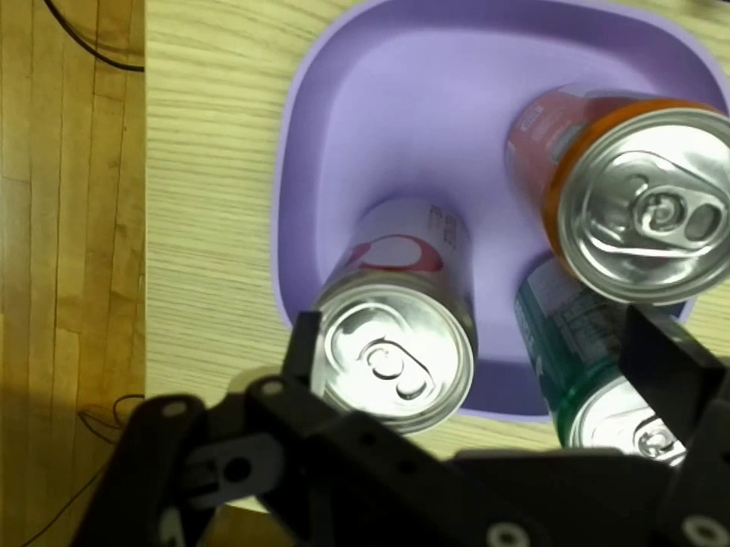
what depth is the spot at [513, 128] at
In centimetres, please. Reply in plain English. Along the camera's viewing axis, the spot at [513, 128] is 23.6 cm out.
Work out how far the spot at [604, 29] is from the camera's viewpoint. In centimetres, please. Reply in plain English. The spot at [604, 29] has a depth from the camera of 21.1 cm.
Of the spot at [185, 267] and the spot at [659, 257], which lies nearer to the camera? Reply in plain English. Of the spot at [185, 267] and the spot at [659, 257], the lower depth value goes to the spot at [659, 257].
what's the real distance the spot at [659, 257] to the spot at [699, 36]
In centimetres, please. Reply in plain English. distance from the spot at [659, 257] to the spot at [699, 36] is roughly 12.9 cm
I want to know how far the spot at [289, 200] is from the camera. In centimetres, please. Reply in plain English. The distance from the camera to the spot at [289, 200] is 24.9 cm.
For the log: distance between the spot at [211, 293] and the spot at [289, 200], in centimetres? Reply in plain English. The Euclidean distance from the spot at [211, 293] to the spot at [289, 200] measures 8.1 cm.
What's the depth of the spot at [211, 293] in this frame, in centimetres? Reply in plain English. In this image, the depth of the spot at [211, 293] is roughly 29.7 cm.
